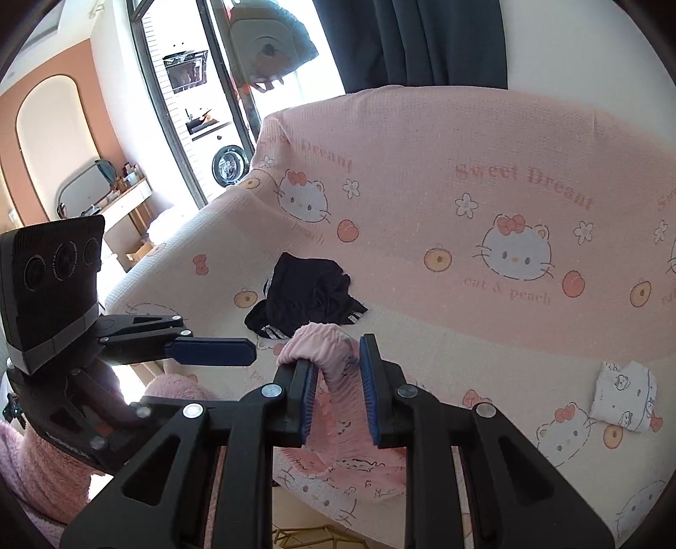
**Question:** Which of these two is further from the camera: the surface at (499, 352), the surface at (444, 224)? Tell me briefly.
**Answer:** I think the surface at (444, 224).

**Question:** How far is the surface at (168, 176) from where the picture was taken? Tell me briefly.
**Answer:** 1.440 metres.

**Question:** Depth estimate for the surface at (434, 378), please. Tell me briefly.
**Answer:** I'd say 0.416 metres.

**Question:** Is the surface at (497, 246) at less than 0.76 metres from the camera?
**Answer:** yes

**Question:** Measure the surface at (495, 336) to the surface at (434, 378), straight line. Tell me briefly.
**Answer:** I get 0.153 metres.

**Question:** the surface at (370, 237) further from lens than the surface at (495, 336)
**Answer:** yes

